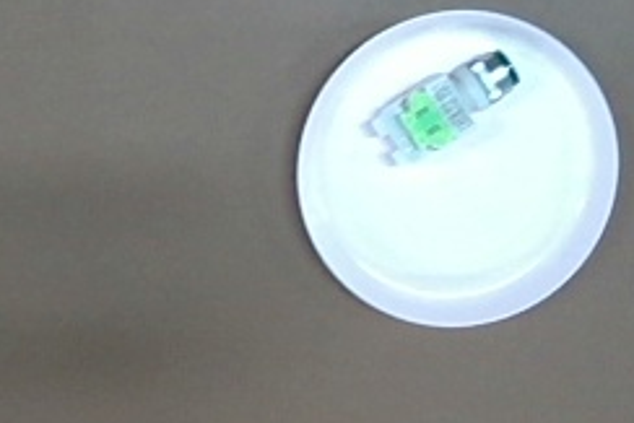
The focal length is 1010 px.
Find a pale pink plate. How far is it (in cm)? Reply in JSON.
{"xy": [461, 253], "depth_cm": 60.2}
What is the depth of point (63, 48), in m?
0.590
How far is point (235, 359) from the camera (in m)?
0.623
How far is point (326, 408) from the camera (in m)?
0.627
